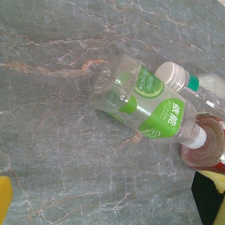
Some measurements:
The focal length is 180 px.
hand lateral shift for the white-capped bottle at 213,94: right 15.1 cm
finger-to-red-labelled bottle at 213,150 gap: 19.8 cm
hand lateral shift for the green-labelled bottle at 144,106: right 4.3 cm
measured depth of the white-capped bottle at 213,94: 24.6 cm
